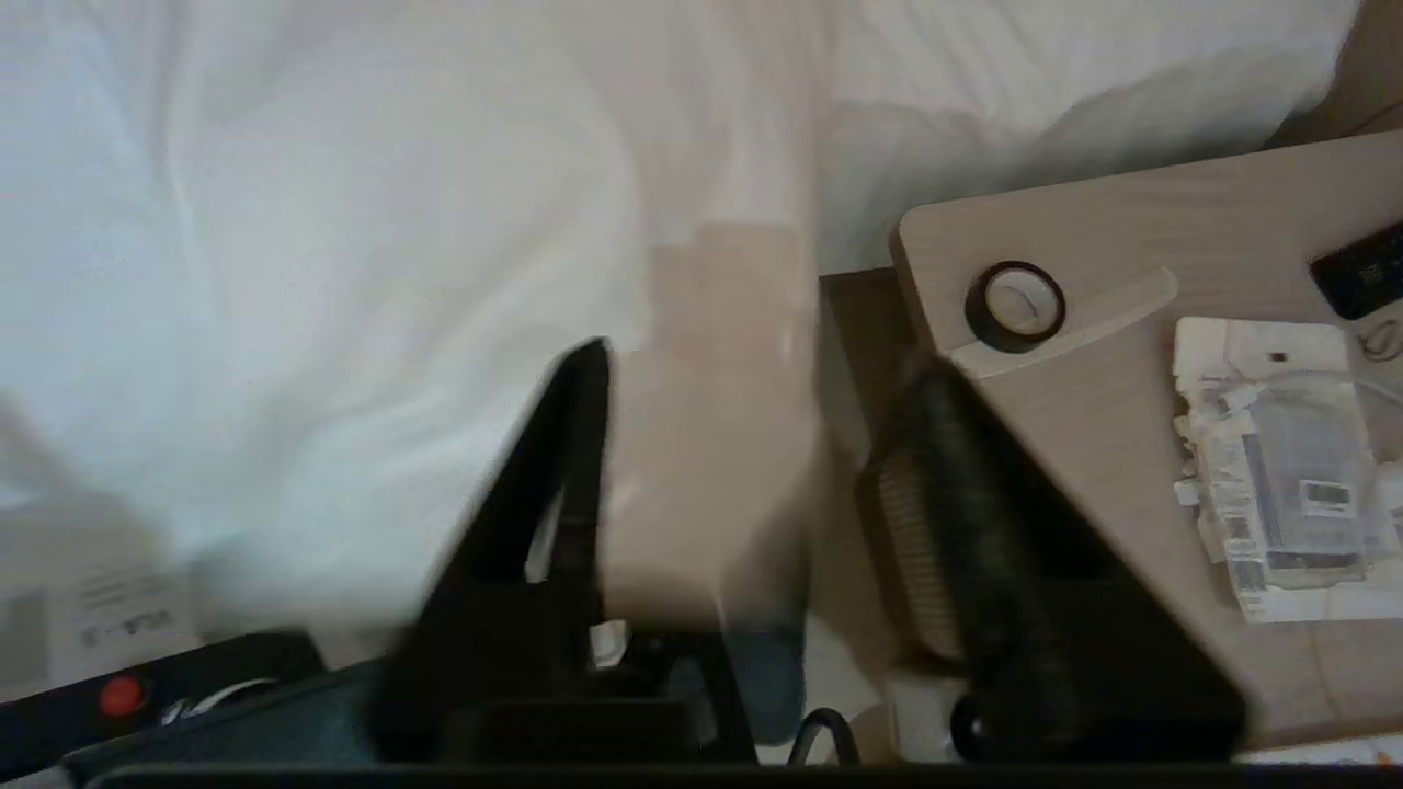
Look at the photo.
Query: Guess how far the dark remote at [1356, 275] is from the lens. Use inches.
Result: About 18.5 inches from the camera.
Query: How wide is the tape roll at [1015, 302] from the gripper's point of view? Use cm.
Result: Somewhere near 5.8 centimetres.
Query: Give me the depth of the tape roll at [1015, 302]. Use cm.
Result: It's 42.9 centimetres away.
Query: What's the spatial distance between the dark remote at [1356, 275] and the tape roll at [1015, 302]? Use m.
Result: About 0.255 metres, straight-line.
